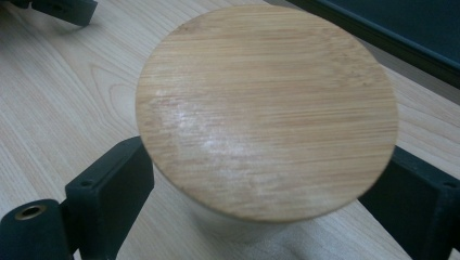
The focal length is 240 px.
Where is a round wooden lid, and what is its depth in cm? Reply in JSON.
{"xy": [267, 113], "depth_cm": 5.8}
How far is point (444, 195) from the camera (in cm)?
5.6
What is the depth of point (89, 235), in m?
0.06
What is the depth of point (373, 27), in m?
0.18
